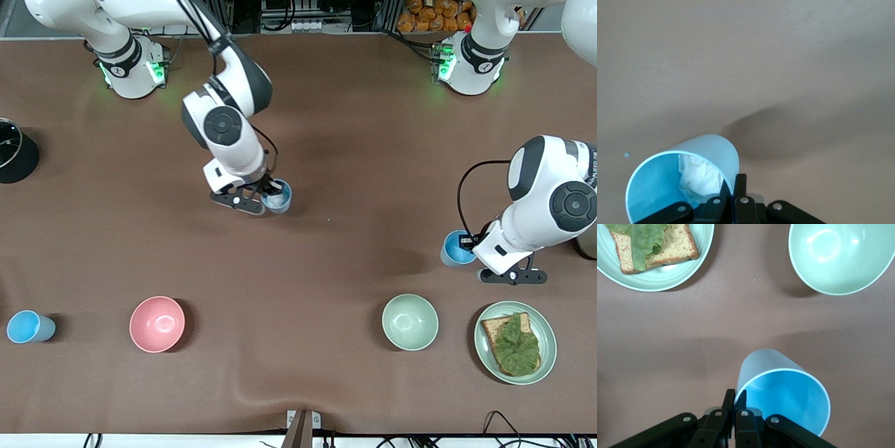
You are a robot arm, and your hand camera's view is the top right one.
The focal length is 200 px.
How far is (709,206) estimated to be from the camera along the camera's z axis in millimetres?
113

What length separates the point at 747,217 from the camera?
0.316 feet

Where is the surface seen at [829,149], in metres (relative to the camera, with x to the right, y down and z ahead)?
(0.100, 0.045, 0.239)

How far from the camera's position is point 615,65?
0.235 metres

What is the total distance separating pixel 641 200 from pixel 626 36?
7.06 inches

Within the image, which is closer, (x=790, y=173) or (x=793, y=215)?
(x=793, y=215)

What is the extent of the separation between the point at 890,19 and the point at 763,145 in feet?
0.627

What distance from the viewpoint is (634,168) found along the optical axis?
10.32 inches

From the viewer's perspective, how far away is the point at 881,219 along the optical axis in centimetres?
25.5

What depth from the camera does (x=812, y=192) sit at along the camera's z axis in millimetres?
254

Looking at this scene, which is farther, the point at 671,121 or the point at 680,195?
the point at 671,121

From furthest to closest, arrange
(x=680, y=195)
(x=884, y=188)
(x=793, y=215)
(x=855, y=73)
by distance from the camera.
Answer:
(x=884, y=188) → (x=855, y=73) → (x=680, y=195) → (x=793, y=215)

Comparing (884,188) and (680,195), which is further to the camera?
(884,188)

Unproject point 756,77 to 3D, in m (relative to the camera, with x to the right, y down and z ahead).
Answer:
(0.012, -0.039, 0.226)

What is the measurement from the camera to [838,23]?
0.206 meters

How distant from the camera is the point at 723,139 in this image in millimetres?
222

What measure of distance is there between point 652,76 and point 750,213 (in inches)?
7.78

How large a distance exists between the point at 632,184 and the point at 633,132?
0.414 ft

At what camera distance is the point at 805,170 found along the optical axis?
248mm

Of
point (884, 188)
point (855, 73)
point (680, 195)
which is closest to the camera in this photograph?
point (680, 195)

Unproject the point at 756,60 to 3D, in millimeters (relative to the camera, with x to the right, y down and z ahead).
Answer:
(12, -57, 222)

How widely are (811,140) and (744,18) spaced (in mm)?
160

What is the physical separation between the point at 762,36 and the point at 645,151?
0.202 meters
